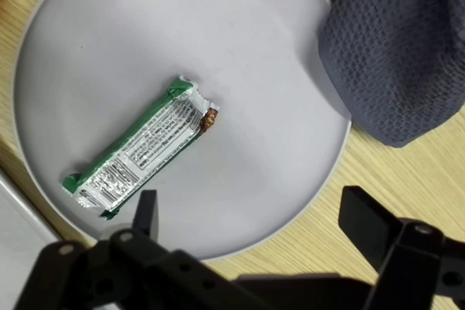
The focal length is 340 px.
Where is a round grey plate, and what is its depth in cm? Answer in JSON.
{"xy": [107, 50], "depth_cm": 25.4}
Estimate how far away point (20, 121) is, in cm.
25.5
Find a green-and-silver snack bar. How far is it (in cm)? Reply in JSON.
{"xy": [175, 121], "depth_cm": 25.1}
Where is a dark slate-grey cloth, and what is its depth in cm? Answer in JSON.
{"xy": [399, 44], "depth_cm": 23.2}
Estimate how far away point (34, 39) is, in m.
0.238
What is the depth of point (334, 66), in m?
0.251
